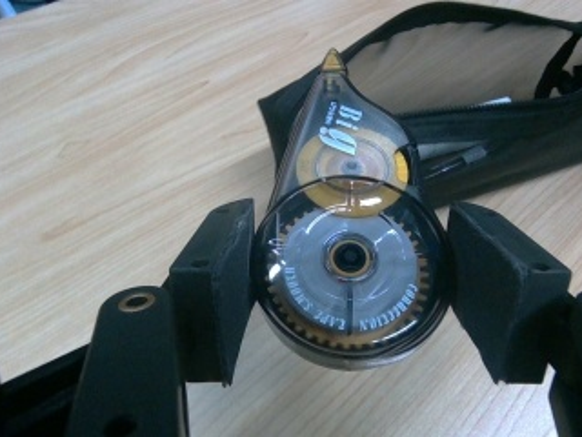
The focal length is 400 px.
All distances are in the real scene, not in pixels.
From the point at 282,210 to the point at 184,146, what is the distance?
187 mm

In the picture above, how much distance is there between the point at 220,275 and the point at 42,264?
186 millimetres

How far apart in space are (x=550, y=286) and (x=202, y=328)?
60 mm

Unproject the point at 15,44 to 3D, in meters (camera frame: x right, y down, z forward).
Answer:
(-0.223, -0.141, 0.332)

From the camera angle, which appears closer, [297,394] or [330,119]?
[330,119]

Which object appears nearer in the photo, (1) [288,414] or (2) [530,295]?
(2) [530,295]

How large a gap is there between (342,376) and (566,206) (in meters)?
0.163

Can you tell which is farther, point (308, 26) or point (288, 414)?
point (308, 26)

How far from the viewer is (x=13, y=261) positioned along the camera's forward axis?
0.706 feet

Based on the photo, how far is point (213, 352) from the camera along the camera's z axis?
72 millimetres

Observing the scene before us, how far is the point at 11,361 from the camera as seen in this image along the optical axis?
0.607ft

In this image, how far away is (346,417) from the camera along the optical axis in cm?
16.3

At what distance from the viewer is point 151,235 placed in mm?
220

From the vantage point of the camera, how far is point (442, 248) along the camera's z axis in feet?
0.283

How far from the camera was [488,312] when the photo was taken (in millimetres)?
75

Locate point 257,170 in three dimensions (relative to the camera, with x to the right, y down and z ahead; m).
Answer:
(-0.020, -0.030, 0.244)

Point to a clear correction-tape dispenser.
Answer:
(348, 264)

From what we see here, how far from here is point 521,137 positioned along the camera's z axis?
187 millimetres
